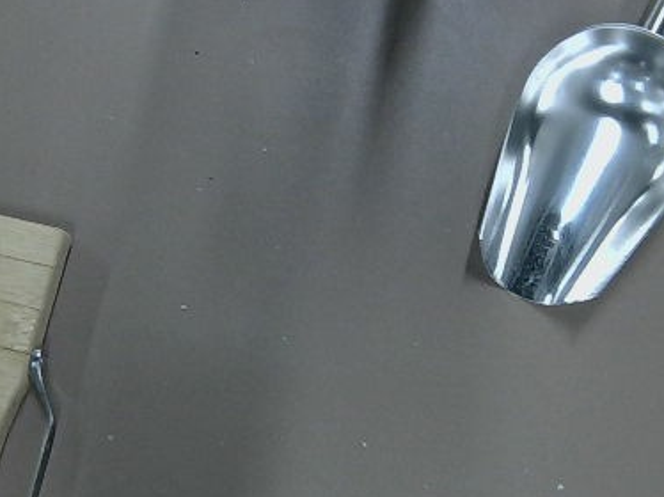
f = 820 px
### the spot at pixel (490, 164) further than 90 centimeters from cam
No.

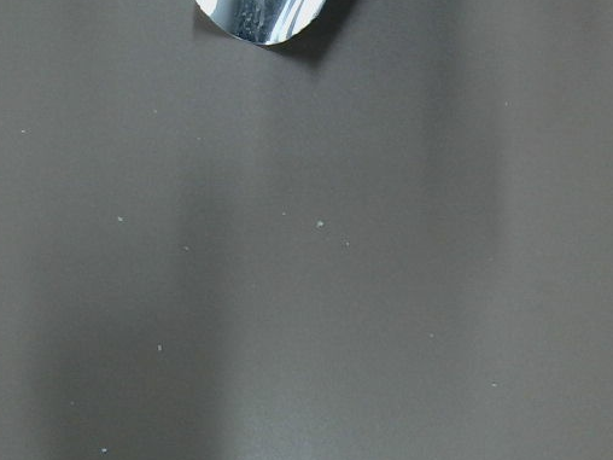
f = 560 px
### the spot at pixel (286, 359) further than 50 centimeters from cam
No.

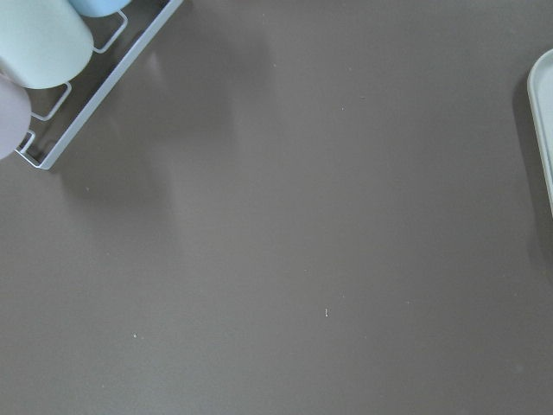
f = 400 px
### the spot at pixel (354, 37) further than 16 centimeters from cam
Yes.

